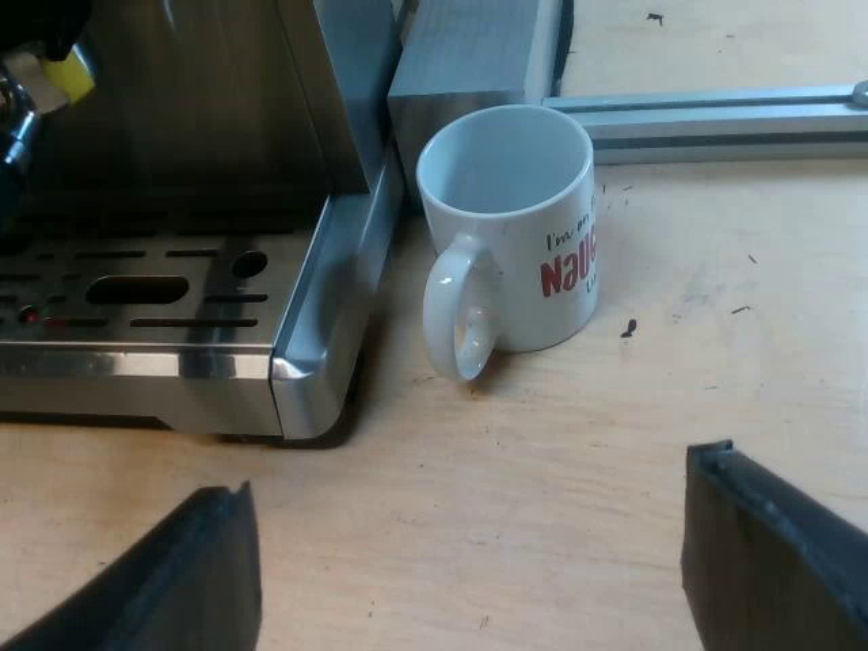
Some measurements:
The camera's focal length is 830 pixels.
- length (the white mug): 12.1 cm.
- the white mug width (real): 7.8 cm.
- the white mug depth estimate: 36.2 cm.
